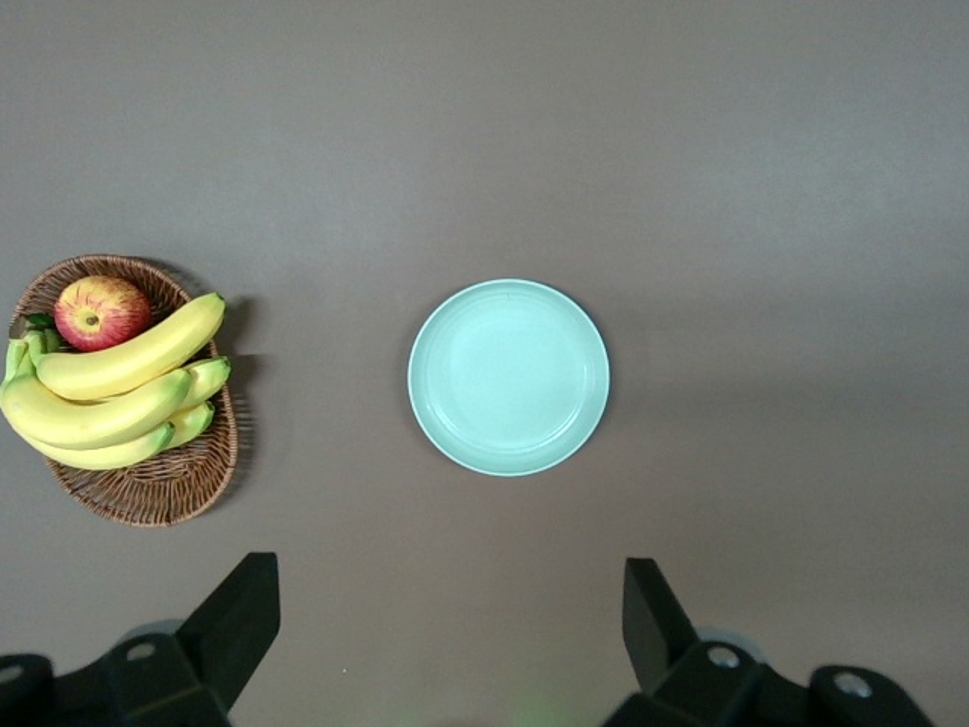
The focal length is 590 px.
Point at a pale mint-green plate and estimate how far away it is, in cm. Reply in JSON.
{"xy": [509, 362], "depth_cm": 59.9}
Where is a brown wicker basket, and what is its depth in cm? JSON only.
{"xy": [156, 492], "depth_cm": 61.6}
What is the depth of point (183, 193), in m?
0.570
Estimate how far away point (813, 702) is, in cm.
9.7
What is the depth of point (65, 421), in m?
0.511
